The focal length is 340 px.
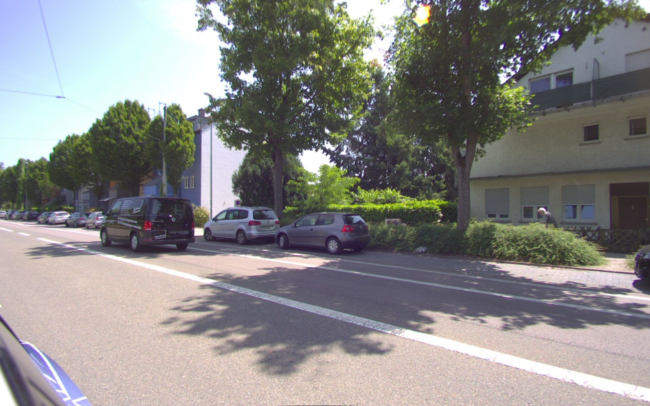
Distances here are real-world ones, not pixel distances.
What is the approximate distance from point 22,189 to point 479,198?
77.3 meters

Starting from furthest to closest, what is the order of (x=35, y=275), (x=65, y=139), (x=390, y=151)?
1. (x=65, y=139)
2. (x=390, y=151)
3. (x=35, y=275)

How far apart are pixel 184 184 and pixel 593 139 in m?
33.7

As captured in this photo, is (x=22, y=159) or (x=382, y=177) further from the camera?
(x=22, y=159)

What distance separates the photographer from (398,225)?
1414cm

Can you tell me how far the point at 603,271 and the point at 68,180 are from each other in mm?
61413

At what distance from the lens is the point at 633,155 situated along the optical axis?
560 inches

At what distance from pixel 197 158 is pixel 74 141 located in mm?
31997

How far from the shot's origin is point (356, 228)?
39.1 ft

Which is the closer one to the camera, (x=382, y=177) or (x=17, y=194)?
(x=382, y=177)

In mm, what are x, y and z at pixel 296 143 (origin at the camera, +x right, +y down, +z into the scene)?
(-1252, -2982, 17878)

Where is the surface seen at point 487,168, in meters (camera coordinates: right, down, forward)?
(9.30, -1.78, 18.77)

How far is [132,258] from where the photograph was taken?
985 centimetres

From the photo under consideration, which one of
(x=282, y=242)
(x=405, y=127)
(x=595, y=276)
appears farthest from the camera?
(x=405, y=127)

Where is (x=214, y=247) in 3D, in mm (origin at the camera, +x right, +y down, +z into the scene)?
(-4342, 1836, 13911)

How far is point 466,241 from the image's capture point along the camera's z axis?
11117 millimetres

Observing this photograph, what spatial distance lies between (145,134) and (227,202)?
1217 centimetres

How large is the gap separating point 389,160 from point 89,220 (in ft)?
97.5

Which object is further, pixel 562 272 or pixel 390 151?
pixel 390 151

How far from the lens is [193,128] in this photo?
35.1 metres

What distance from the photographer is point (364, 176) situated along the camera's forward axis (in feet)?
127

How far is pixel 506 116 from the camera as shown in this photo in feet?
34.6

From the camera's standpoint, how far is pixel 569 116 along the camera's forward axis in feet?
52.3
